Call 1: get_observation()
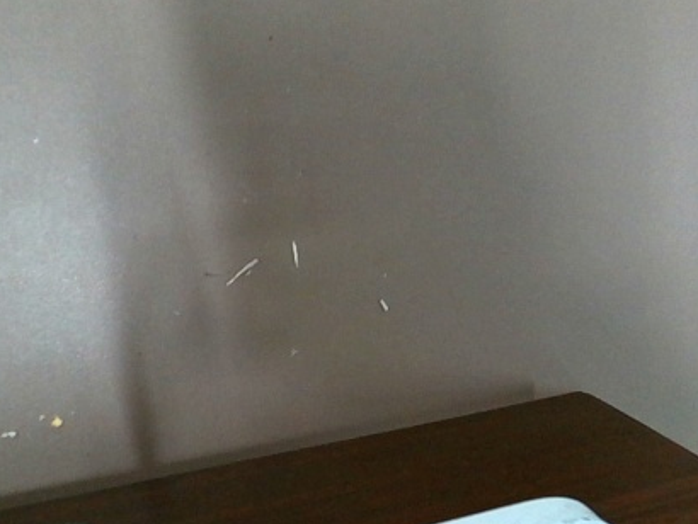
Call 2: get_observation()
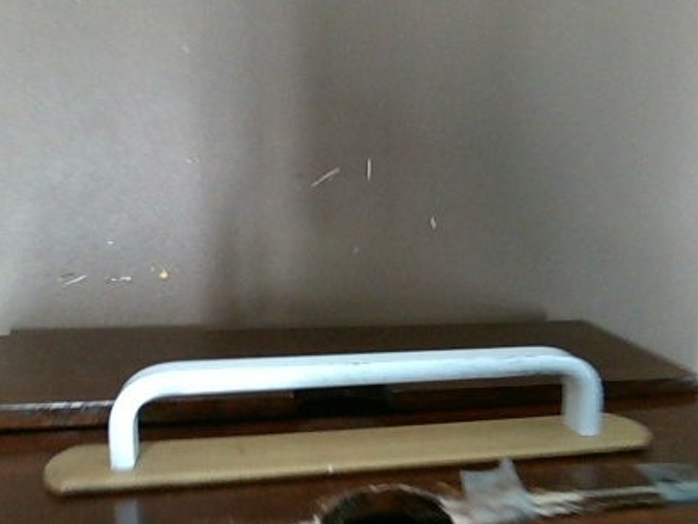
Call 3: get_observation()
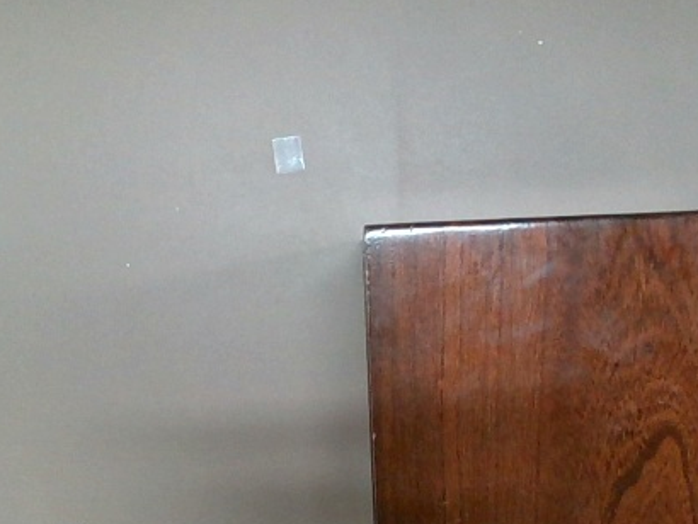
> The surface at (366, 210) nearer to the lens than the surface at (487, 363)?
No
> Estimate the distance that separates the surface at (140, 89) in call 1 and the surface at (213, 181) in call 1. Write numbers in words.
Five centimetres
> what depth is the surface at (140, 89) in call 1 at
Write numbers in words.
Twenty-six centimetres
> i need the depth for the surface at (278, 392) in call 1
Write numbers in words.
Twenty-nine centimetres
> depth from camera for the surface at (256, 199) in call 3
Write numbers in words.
Fifty-five centimetres
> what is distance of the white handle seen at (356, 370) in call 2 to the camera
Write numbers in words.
Twenty-two centimetres
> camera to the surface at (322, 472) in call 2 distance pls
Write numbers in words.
Twenty-one centimetres
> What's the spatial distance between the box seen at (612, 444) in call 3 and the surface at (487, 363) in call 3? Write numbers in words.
Eight centimetres
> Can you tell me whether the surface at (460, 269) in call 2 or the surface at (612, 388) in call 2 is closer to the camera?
The surface at (612, 388) in call 2
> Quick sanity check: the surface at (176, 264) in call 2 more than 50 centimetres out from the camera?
No
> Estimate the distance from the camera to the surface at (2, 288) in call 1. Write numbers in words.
Twenty-six centimetres
